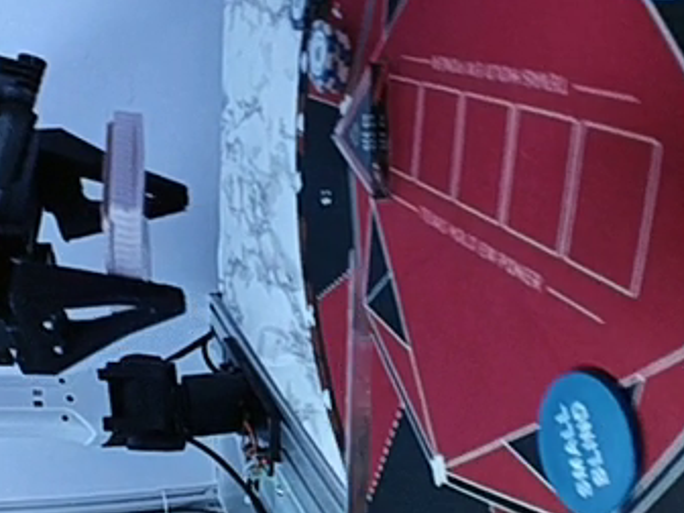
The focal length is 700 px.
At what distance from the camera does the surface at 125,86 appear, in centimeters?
76.2 cm

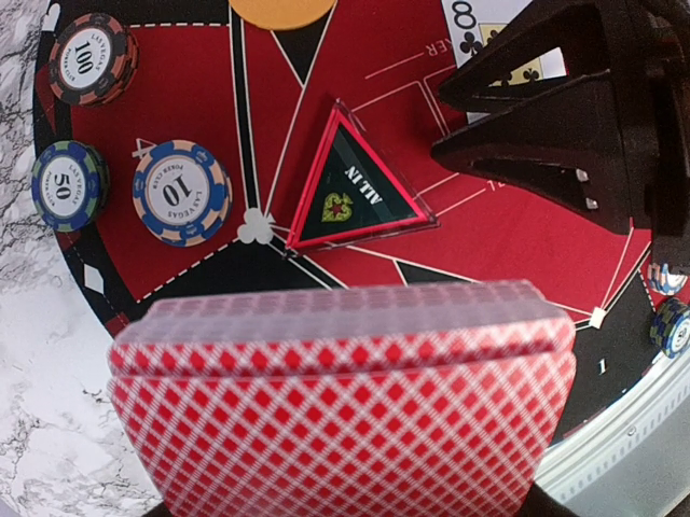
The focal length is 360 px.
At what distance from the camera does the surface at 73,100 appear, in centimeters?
10.8 cm

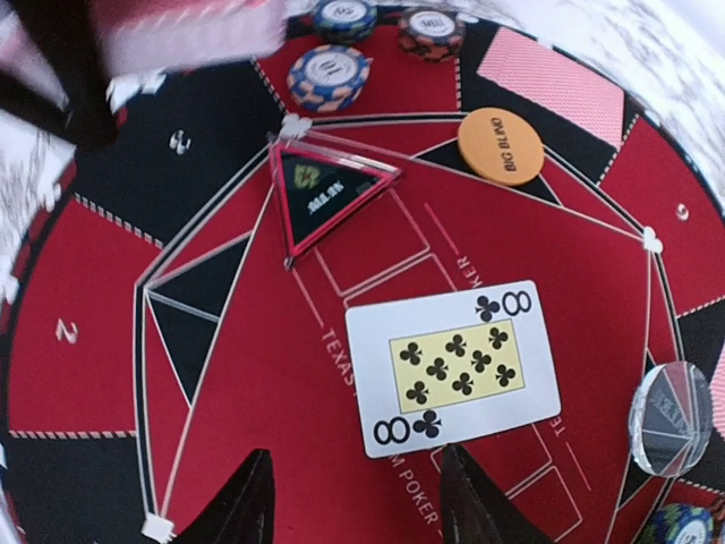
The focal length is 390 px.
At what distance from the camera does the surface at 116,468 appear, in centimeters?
13.9 cm

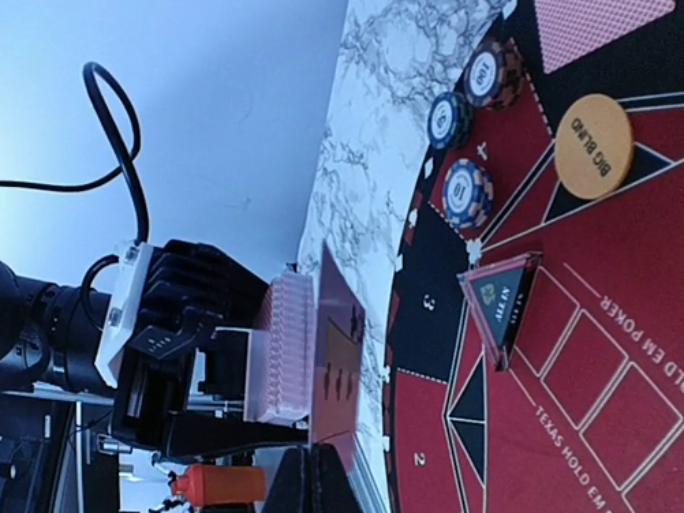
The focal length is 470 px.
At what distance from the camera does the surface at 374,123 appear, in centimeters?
45.8 cm

